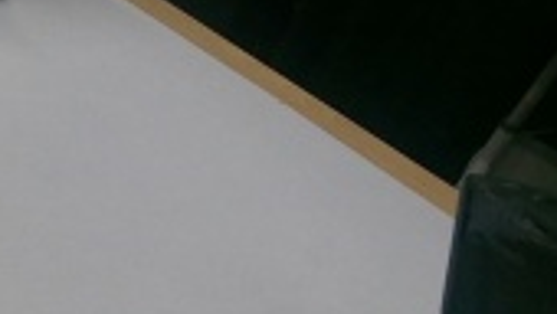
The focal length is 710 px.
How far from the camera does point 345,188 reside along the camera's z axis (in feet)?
1.45

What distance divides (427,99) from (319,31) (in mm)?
311

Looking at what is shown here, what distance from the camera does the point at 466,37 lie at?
5.728 ft

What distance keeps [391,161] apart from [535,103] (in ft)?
4.14

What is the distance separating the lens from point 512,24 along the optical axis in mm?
1716

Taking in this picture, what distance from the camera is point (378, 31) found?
1.74m

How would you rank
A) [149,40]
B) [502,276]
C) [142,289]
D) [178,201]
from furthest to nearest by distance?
[149,40] > [178,201] > [142,289] > [502,276]

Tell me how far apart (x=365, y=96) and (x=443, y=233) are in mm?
1376

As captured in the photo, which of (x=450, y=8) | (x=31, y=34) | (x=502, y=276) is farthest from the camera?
(x=450, y=8)

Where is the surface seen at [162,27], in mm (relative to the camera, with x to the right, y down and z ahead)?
(-88, -97, 532)

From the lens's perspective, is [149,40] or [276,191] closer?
[276,191]

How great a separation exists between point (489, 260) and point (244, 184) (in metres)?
0.30

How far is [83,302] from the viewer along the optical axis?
0.26m

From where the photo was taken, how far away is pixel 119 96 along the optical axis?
0.41m

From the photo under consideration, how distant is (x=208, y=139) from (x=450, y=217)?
0.525 ft

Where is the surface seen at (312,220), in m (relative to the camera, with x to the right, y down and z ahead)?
(0.016, 0.034, 0.390)

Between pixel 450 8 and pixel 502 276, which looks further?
pixel 450 8

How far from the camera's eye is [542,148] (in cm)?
178.2

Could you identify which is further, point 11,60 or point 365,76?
point 365,76

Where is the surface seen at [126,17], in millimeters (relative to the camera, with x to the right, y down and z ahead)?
(-112, -103, 518)

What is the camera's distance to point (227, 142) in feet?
1.38

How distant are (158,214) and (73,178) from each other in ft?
0.14

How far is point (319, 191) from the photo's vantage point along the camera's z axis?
1.385ft
